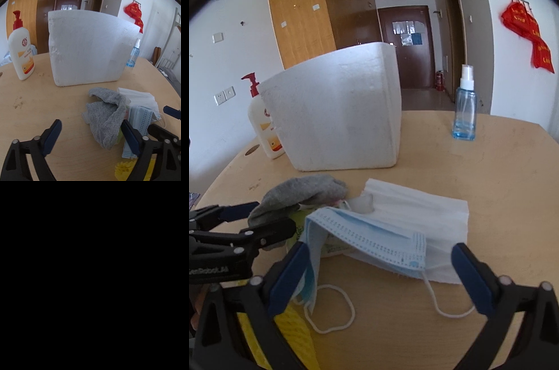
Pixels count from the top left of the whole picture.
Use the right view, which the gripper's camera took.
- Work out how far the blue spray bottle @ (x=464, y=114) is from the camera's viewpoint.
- 23.3 centimetres
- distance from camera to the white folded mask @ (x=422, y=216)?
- 16.1 centimetres
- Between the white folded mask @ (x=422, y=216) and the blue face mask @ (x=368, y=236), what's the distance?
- 6.5 centimetres
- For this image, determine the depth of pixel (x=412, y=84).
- 331.3 centimetres
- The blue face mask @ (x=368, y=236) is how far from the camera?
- 12.0 centimetres
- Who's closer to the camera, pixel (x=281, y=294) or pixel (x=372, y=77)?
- pixel (x=281, y=294)
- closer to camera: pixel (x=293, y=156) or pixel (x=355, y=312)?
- pixel (x=355, y=312)
